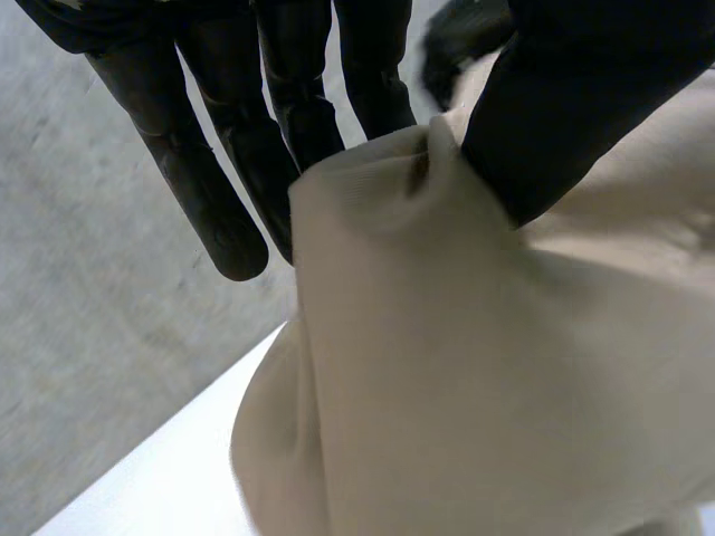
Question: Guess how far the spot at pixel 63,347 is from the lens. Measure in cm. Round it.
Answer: 57 cm

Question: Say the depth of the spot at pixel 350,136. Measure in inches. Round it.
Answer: 34 in

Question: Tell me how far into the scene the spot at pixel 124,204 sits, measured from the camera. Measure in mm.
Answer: 610 mm

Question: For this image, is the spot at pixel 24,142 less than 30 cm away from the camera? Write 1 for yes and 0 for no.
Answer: 0

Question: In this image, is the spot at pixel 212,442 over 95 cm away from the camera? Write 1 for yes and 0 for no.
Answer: 0

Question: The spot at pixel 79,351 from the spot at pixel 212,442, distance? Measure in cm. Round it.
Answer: 23 cm

